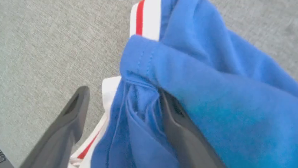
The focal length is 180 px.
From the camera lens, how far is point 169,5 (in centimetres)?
10.1

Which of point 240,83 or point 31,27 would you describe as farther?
point 31,27

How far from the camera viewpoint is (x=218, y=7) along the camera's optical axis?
113 millimetres

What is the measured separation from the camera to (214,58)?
0.331 ft

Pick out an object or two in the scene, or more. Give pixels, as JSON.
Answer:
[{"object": "garment", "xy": [228, 90]}]

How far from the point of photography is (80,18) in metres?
0.132

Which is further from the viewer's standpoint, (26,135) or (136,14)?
(26,135)

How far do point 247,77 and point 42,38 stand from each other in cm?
15.3

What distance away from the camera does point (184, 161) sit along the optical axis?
0.252 feet

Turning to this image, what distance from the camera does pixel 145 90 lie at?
9.7cm

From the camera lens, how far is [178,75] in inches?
3.60

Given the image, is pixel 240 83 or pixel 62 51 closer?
pixel 240 83

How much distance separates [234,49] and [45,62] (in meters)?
0.138

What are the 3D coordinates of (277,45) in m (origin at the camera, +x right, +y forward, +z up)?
(0.069, 0.107, 0.021)

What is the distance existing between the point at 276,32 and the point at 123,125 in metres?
0.099

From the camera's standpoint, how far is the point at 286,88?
0.321 feet

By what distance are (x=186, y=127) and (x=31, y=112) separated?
13.6cm

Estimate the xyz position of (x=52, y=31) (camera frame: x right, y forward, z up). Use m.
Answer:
(-0.082, 0.138, 0.045)
